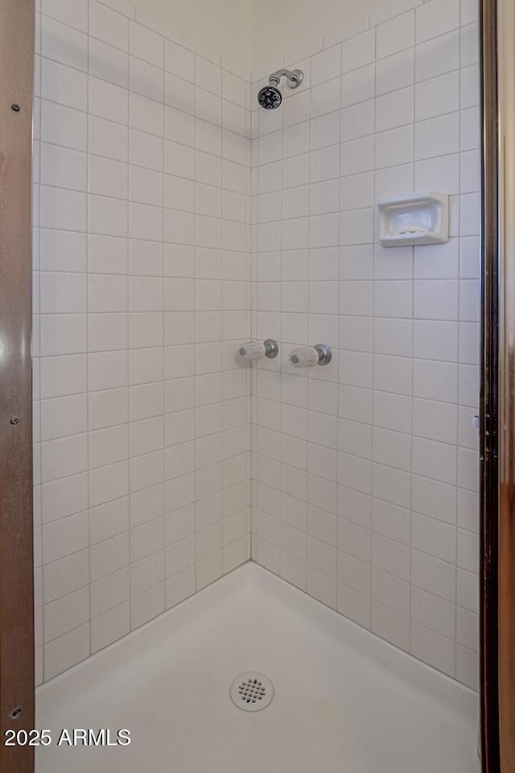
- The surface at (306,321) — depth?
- roughly 5.5 feet
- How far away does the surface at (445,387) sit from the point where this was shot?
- roughly 4.6 feet
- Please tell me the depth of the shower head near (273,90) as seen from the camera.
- roughly 4.9 feet
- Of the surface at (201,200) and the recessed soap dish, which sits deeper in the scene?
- the surface at (201,200)
